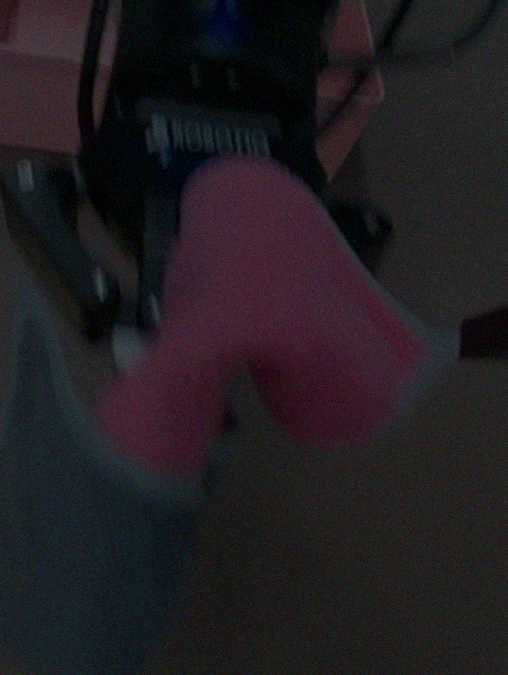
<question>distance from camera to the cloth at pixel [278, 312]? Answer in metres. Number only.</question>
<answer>0.224</answer>
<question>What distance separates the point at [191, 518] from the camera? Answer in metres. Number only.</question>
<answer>0.227</answer>
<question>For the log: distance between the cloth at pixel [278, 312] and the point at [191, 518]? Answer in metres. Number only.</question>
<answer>0.057</answer>
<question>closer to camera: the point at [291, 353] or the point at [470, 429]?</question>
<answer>point at [291, 353]</answer>
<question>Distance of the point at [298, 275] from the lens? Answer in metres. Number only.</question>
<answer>0.228</answer>
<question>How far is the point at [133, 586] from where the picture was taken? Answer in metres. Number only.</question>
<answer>0.225</answer>
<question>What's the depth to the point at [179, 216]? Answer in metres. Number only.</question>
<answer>0.256</answer>
